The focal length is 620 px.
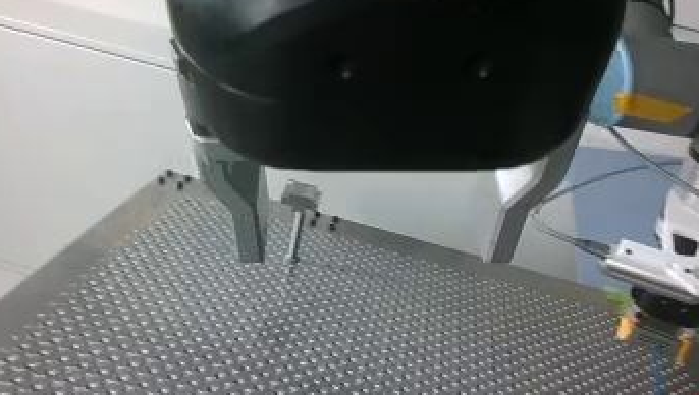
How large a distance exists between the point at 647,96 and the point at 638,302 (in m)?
0.216

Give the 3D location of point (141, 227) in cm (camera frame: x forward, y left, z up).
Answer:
(81.0, 27.5, -3.9)

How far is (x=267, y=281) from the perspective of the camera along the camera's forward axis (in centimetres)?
76.0

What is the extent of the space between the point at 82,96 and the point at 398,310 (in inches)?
41.91

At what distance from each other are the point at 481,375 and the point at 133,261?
0.427 metres

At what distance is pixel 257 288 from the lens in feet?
2.439

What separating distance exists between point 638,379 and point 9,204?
1571mm

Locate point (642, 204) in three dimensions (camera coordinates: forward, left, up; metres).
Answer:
(1.175, -0.545, -0.014)

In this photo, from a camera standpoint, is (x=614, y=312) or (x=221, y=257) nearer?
(x=221, y=257)

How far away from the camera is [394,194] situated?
1.440 m

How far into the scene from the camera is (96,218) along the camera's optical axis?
5.298 ft

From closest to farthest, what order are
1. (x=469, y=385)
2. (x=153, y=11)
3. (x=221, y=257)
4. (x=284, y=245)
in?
(x=469, y=385) → (x=221, y=257) → (x=284, y=245) → (x=153, y=11)

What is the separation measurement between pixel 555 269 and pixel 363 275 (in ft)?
2.329

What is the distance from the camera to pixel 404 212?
4.776 ft

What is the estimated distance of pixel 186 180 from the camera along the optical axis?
95.8 centimetres

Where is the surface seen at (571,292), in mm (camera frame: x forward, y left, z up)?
(904, -321, -137)

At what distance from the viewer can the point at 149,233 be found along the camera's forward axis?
800 mm

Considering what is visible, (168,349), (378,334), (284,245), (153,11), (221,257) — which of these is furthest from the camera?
(153,11)

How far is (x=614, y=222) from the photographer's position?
1168 mm

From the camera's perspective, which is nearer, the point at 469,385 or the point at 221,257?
the point at 469,385

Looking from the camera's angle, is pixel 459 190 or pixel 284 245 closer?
pixel 284 245

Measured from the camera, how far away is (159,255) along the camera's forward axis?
29.91 inches

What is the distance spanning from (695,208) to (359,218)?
3.236ft
